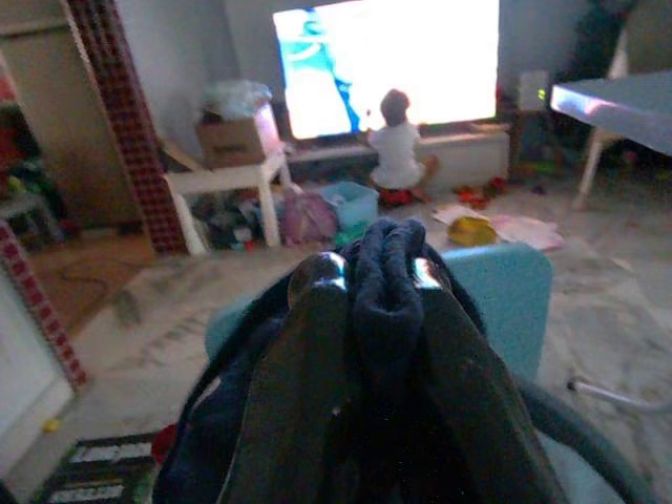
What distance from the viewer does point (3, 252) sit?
1098mm

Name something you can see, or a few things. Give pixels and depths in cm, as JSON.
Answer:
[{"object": "navy garment", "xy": [383, 314], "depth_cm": 6.4}]

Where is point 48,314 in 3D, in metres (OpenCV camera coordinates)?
(-0.832, 0.173, 1.212)

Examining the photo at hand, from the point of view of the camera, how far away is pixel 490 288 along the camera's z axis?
1.484 feet

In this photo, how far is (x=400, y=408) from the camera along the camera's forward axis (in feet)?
0.214

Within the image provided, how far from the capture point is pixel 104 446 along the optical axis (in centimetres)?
90.5

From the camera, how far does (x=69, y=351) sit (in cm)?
127.3

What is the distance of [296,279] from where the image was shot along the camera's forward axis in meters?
0.085

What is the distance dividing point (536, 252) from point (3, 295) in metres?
1.276

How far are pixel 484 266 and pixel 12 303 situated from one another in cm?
123.8

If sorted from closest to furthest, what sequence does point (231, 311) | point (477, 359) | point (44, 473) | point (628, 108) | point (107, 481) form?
point (477, 359)
point (231, 311)
point (628, 108)
point (107, 481)
point (44, 473)

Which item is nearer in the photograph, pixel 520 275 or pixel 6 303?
pixel 520 275

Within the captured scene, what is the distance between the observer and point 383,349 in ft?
0.208

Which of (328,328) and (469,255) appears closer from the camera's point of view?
(328,328)

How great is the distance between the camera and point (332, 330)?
0.208 ft

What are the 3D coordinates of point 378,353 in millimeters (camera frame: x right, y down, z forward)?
(6, 15, 63)

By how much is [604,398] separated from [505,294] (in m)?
0.767
